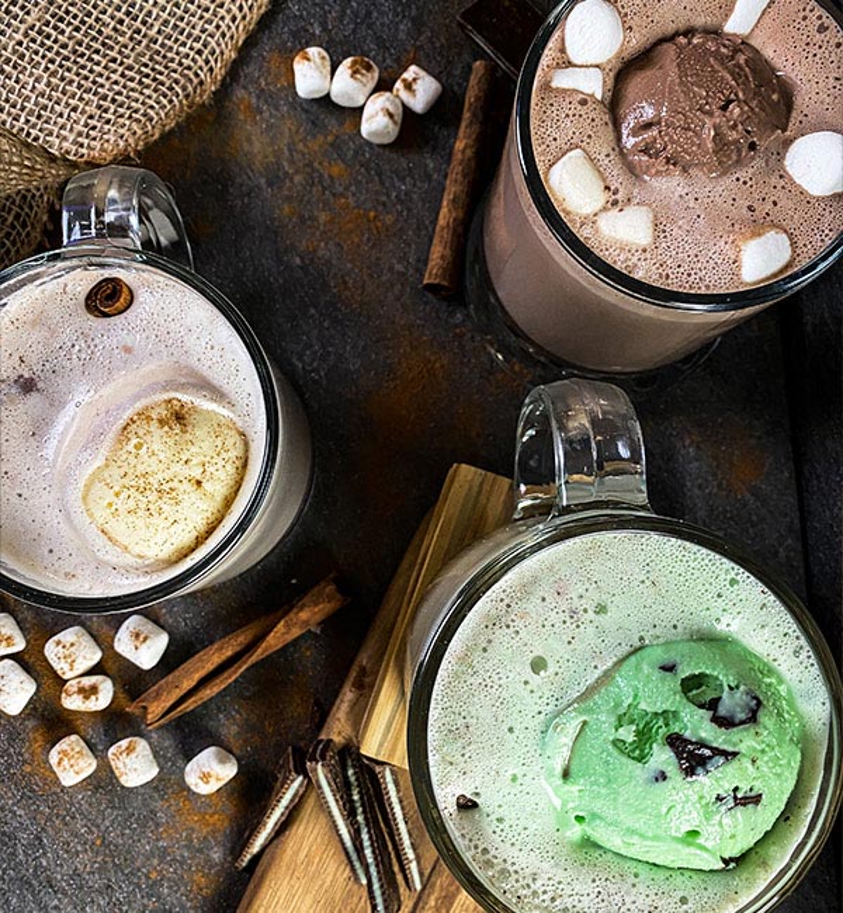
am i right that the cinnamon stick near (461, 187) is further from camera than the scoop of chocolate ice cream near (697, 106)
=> yes
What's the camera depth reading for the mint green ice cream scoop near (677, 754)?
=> 369mm
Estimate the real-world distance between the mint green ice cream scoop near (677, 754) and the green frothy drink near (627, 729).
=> 12mm
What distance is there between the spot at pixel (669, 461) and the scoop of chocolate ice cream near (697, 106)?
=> 122mm
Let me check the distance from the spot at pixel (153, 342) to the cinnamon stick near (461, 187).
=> 104mm
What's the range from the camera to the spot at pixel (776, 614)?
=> 385mm
